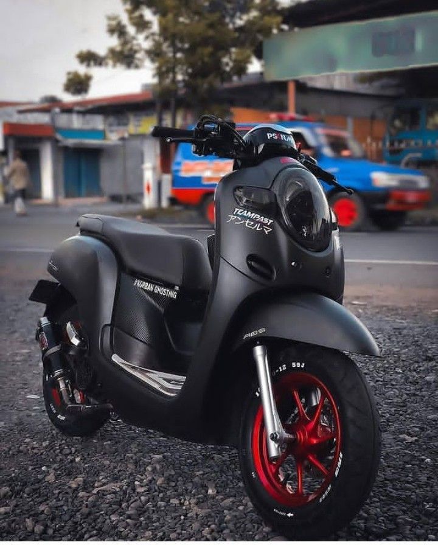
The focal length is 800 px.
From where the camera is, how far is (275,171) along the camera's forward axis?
2.77 meters

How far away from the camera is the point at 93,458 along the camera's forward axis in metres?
3.41

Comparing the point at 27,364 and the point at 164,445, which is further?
the point at 27,364

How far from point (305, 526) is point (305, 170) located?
119 centimetres

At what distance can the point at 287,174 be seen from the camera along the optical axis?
9.02ft

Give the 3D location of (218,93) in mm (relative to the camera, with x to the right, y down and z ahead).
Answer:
(-31, -6004, 26938)

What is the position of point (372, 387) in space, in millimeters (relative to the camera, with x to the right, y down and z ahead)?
(835, 623, 4355)

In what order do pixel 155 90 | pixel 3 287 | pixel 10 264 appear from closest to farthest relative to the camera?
pixel 3 287
pixel 10 264
pixel 155 90

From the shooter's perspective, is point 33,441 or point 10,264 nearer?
point 33,441

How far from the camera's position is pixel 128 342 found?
328 cm

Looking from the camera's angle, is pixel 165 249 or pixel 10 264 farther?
pixel 10 264

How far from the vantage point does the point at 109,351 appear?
3262 millimetres

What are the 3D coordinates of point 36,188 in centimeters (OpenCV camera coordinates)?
(-792, -362, 3469)

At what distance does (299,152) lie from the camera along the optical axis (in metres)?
3.05

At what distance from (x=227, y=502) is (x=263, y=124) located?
1400 millimetres

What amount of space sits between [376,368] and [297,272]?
220 cm

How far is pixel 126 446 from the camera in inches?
139

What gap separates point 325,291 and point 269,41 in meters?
20.4

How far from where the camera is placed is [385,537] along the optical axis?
104 inches

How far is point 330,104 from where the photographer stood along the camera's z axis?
28.2 metres

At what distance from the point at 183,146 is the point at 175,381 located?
11898mm

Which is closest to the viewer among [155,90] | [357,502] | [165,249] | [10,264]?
[357,502]

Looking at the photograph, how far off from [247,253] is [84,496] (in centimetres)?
112
